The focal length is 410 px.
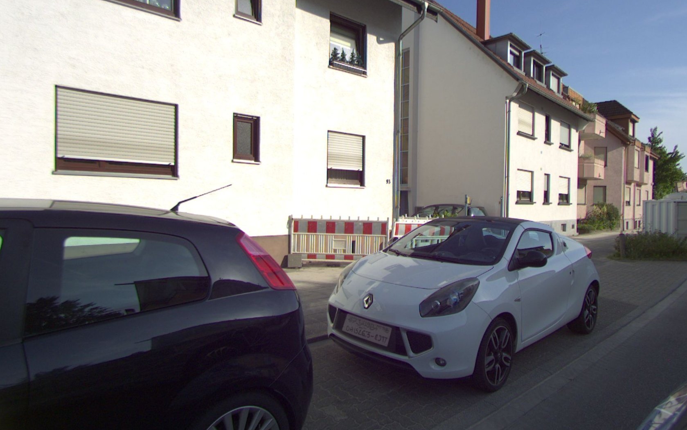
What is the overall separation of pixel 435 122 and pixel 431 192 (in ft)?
9.82

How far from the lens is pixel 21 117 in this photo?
594cm

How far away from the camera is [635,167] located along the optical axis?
30.1 m

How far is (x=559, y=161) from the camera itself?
1980 cm

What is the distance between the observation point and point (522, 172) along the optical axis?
17.0 meters

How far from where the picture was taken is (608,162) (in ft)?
97.2

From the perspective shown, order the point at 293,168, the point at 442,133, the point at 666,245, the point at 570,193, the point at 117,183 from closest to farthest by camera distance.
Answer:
1. the point at 117,183
2. the point at 293,168
3. the point at 666,245
4. the point at 442,133
5. the point at 570,193

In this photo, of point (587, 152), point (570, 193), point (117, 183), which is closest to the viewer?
point (117, 183)

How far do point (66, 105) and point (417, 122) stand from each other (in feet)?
48.4

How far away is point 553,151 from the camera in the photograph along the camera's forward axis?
19.2 metres

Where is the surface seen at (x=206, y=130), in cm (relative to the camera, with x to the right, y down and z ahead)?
(-259, -153, 766)

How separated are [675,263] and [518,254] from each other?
9.97 metres

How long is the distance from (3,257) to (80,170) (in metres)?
5.82

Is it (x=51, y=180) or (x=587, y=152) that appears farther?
(x=587, y=152)

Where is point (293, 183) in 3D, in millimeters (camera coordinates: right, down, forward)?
(-1117, -691, 9156)

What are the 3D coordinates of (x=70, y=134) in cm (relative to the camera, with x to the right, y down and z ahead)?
(-430, -122, 636)

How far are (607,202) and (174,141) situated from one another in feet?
99.0

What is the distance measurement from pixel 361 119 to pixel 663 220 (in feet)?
42.7

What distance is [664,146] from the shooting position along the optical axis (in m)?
42.5

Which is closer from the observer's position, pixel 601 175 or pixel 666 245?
pixel 666 245

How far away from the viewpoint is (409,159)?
1856 centimetres

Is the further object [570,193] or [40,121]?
[570,193]

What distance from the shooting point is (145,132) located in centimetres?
703
